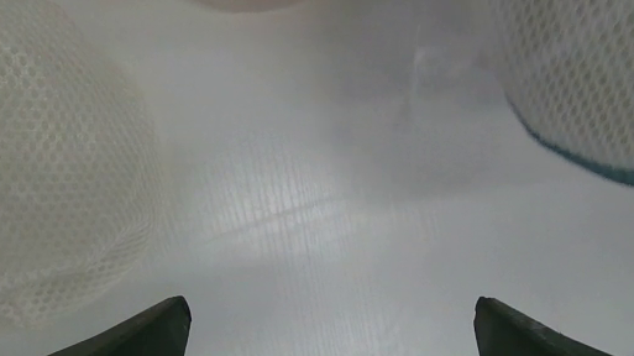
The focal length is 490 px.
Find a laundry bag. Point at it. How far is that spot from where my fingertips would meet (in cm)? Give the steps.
Where the fingertips would meet: pixel (330, 306), depth ≈ 14.9 cm
Laundry bag: pixel (51, 165), depth ≈ 20.5 cm
Forward = object depth − fingertip depth = 20.5 − 14.9 = 5.6 cm
Right of the fingertips ≈ -11.9 cm
Down from the fingertips ≈ -5.3 cm
Straight-line distance = √(forward² + right² + down²) = √(5.6² + (-11.9)² + (-5.3)²) = 14.2 cm
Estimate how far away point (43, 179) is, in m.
0.203
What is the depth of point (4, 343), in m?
0.257
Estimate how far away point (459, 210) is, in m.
0.338
